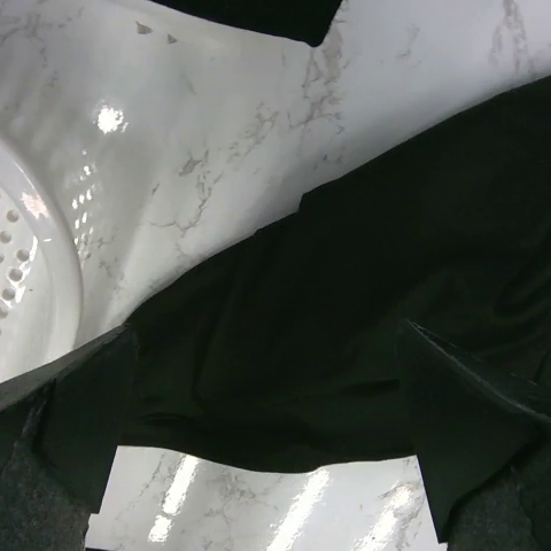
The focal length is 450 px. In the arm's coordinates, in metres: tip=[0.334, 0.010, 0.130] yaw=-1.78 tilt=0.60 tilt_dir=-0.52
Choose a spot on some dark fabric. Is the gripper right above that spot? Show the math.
Dark fabric: pixel (302, 20)
Going straight down, the gripper lands at: (225, 252)
Error right in the image ≈ 0.027 m
Error up in the image ≈ 0.106 m
Image right, in the arm's axes = (cos(yaw), sin(yaw)) = (cos(-1.78), sin(-1.78)) = (-0.208, -0.978)
Image up, in the arm's axes = (-sin(yaw), cos(yaw)) = (0.978, -0.208)
Move = error right * image right + error up * image up = 0.027 * (-0.208, -0.978) + 0.106 * (0.978, -0.208) = (0.098, -0.048) m
Goal = tip + move = (0.334, 0.010) + (0.098, -0.048) = (0.432, -0.038) m
Distance to move = sqrt(0.098^2 + (-0.048)^2) = 0.109 m
Lined up (within 0.02 m)? 0.109 >= 0.02, so no
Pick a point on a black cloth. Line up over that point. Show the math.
Black cloth: pixel (478, 232)
Going straight down, the gripper lands at: (225, 252)
Error right in the image ≈ 0.133 m
Error up in the image ≈ 0.012 m
Image right, in the arm's axes = (cos(yaw), sin(yaw)) = (cos(-1.78), sin(-1.78)) = (-0.208, -0.978)
Image up, in the arm's axes = (-sin(yaw), cos(yaw)) = (0.978, -0.208)
Move = error right * image right + error up * image up = 0.133 * (-0.208, -0.978) + 0.012 * (0.978, -0.208) = (-0.016, -0.133) m
Goal = tip + move = (0.334, 0.010) + (-0.016, -0.133) = (0.318, -0.123) m
Distance to move = sqrt((-0.016)^2 + (-0.133)^2) = 0.134 m
Lined up to begin with (within 0.02 m)? 0.134 >= 0.02, so no
